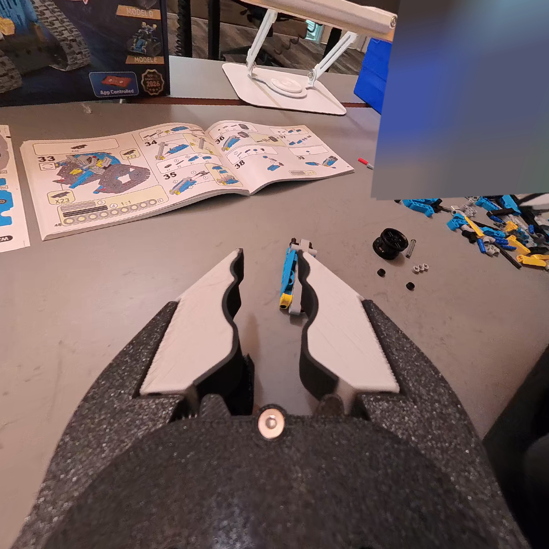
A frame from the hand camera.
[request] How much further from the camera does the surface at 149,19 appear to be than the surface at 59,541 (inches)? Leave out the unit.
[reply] 8.9
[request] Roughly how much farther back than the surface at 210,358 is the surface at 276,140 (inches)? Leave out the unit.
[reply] 10.3
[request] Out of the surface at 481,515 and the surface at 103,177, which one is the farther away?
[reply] surface at 103,177
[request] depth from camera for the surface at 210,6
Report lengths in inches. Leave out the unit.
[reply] 54.7
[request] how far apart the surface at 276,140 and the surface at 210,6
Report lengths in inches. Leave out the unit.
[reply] 71.5
